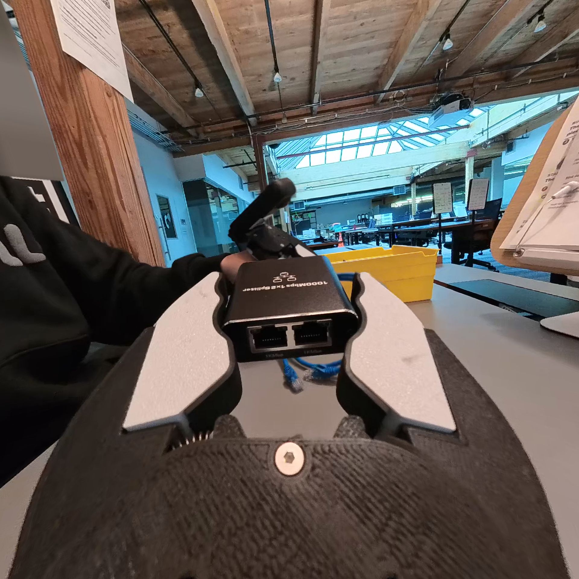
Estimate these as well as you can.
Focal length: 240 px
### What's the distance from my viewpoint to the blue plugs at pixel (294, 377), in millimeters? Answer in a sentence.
The distance between the lens and the blue plugs at pixel (294, 377) is 280mm.

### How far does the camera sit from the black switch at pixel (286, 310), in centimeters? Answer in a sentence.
The camera is separated from the black switch at pixel (286, 310) by 9.3cm.

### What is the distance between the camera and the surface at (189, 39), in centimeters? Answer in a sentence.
The surface at (189, 39) is at a depth of 307.3cm.

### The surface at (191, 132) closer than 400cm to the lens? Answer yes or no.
No.

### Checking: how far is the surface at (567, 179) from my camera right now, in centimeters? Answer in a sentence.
The surface at (567, 179) lies at roughly 29.7cm from the camera.

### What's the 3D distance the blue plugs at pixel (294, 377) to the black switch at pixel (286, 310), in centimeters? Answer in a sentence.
Taking depth into account, the blue plugs at pixel (294, 377) and the black switch at pixel (286, 310) are 21.0cm apart.

